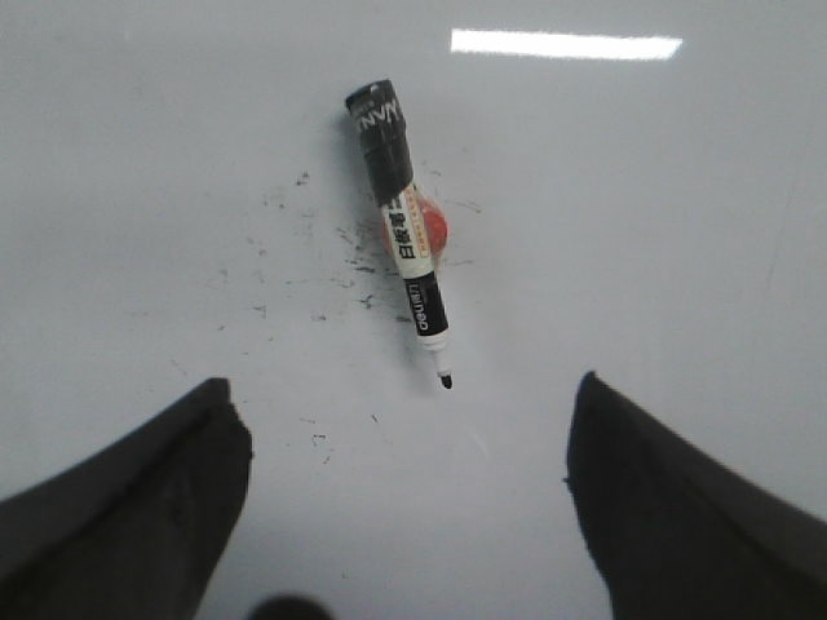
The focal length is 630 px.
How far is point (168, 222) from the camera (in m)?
0.286
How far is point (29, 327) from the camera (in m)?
0.301
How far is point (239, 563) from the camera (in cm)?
35.1
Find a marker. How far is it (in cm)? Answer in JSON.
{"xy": [375, 109], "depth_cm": 24.4}
